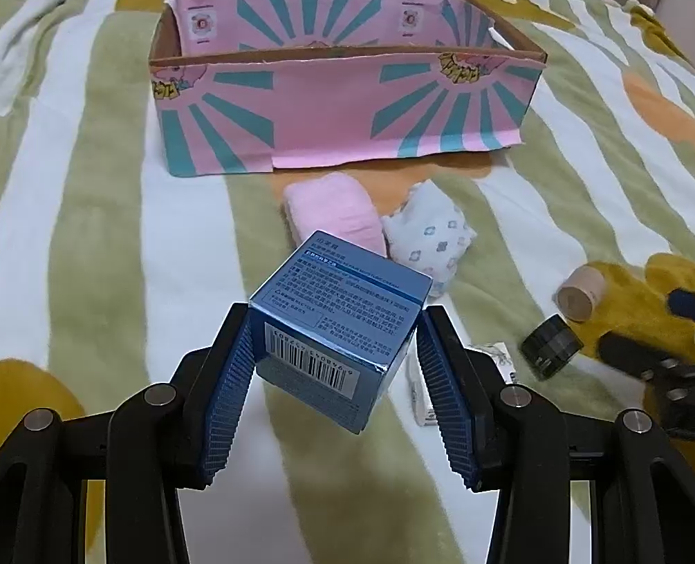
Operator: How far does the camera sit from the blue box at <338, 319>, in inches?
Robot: 4 inches.
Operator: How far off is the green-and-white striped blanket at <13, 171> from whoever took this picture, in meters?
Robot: 0.30 meters.
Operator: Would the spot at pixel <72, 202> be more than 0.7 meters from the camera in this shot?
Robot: Nope.
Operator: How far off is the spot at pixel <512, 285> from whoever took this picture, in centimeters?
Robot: 32 centimeters.
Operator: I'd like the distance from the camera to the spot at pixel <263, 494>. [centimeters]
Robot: 22 centimeters.
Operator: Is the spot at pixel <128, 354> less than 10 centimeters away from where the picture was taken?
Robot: Nope.
